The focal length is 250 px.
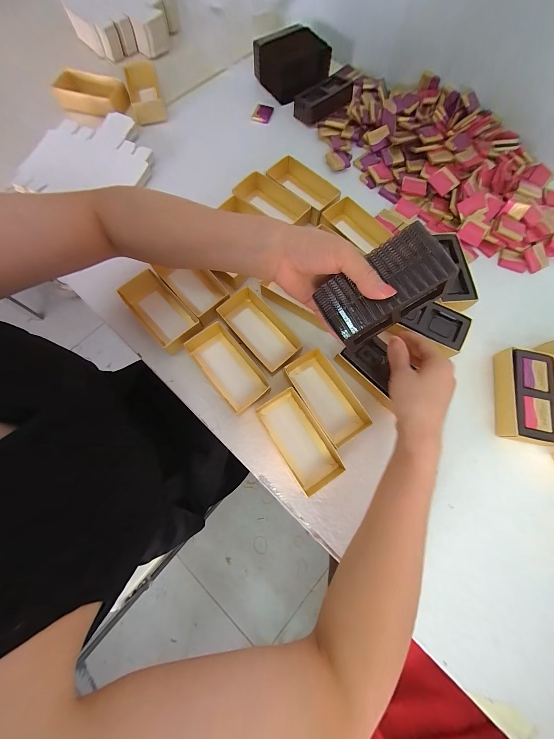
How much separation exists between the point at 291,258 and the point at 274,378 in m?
0.157

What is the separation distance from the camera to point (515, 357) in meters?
0.328

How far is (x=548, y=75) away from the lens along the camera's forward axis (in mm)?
444

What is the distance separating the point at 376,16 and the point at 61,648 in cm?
98.7

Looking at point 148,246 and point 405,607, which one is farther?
point 148,246

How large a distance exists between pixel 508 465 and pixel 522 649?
186 mm

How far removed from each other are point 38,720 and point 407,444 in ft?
0.909

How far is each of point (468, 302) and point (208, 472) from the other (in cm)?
52.0

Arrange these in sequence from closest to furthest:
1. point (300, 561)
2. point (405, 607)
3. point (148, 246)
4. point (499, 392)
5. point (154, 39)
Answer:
point (405, 607), point (148, 246), point (499, 392), point (154, 39), point (300, 561)

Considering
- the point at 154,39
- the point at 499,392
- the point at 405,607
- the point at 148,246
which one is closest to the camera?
the point at 405,607

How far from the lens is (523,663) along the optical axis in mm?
266

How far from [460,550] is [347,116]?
27.84 inches

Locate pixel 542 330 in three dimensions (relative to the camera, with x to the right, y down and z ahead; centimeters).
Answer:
(38.9, -5.8, 37.2)

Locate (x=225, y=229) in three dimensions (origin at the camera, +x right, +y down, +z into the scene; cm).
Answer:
(-5.0, -13.5, 24.3)

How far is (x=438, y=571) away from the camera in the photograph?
0.290 metres

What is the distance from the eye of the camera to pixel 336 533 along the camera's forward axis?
0.296m

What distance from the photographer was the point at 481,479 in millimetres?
312

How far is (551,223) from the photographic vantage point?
392 mm

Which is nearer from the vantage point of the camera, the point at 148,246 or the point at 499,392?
the point at 148,246

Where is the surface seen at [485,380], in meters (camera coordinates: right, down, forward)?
(0.282, 0.015, 0.343)

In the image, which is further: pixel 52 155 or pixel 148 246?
pixel 52 155

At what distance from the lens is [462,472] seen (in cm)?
31.1

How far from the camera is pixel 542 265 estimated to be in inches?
15.71
